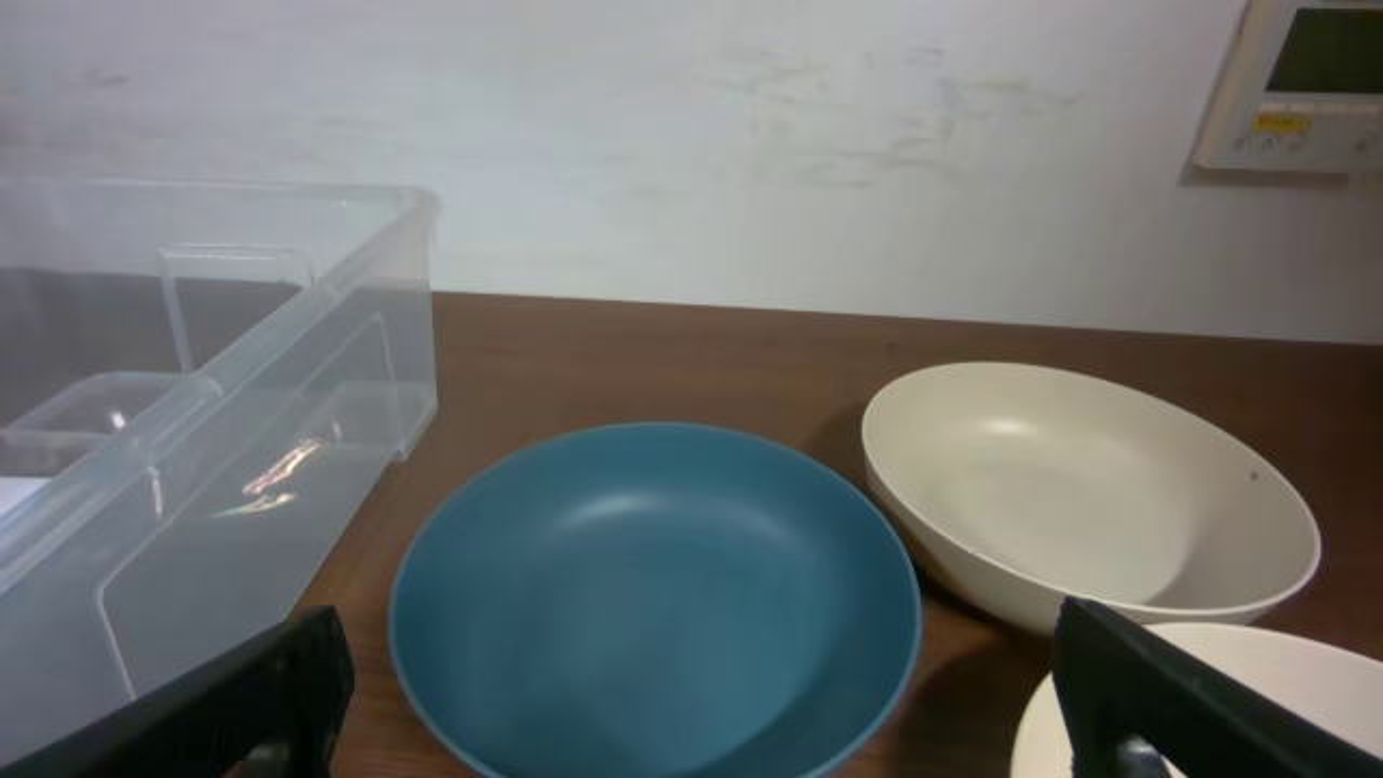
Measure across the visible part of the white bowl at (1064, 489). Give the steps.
Physical size: about 19.2 cm
Edge pixels: (880, 498), (1299, 498)
Apparent size = 1299 - 880 = 419 px
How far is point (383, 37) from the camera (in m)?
0.54
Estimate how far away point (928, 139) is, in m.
0.55
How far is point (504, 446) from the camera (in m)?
0.43
